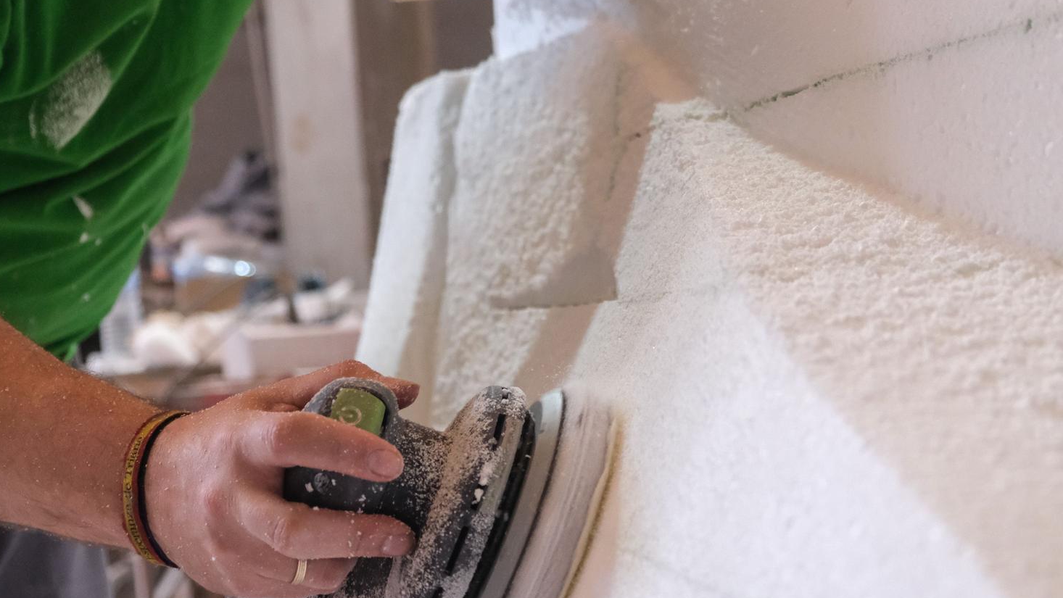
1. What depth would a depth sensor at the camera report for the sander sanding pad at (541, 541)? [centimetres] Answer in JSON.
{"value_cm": 73.6}
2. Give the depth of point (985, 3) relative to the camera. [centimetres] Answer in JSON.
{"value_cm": 71.4}
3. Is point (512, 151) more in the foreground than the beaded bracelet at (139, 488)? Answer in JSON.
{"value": false}
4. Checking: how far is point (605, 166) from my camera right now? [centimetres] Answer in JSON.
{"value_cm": 89.1}
